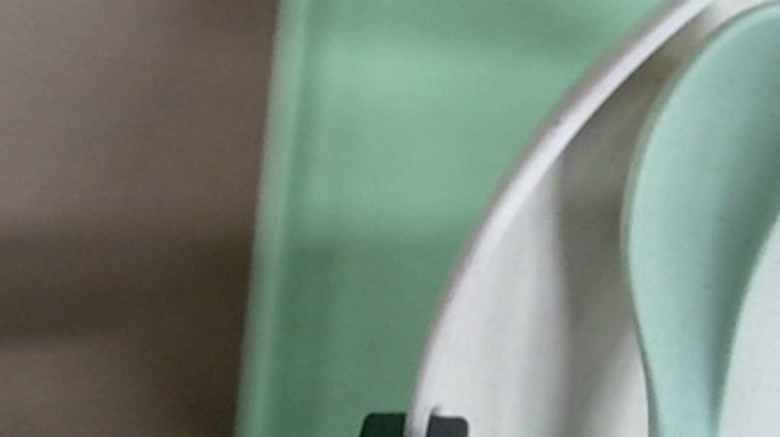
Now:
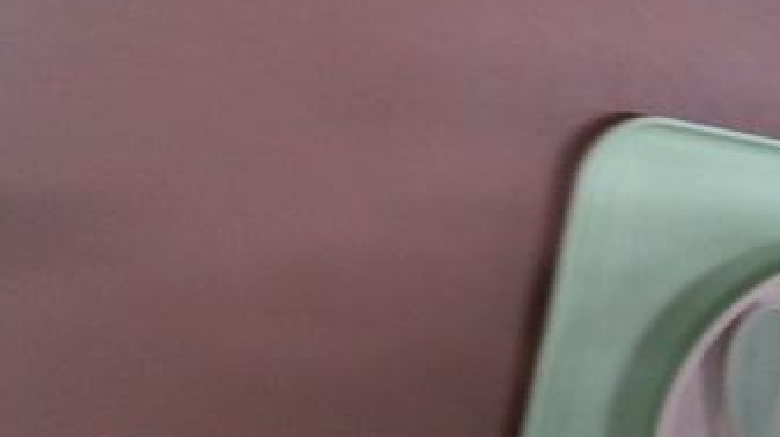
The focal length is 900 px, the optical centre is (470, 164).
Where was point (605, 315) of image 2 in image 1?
[387, 139]
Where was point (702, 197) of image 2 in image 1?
out of view
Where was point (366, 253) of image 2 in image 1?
out of view
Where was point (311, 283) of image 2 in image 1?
out of view
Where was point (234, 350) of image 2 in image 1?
out of view
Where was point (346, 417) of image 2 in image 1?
out of view
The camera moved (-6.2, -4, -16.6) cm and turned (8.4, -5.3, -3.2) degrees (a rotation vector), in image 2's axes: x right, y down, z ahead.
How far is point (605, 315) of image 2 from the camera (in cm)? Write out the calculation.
Match in image 1: (387, 139)
Lens distortion: small
Corrected for the turn = (387, 139) rotated by (-8.4, 5.3, 3.2) degrees = (468, 269)
Parallax in x = 468 − 605 = -137 px
Pixels from centre = 468 − 470 = -2 px
Depth = (focal length × move right − pixels from centre × move ahead) ÷ parallax = (900 × (-6.2) − (-2) × (-16.6)) ÷ (-137) = (-5580 − 33.2) ÷ (-137) = -5613.2 ÷ (-137) = 41.0 cm
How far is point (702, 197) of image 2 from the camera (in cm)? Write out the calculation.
Match in image 1: out of view, so can't triangulate
Depth ≈ 41.6 cm
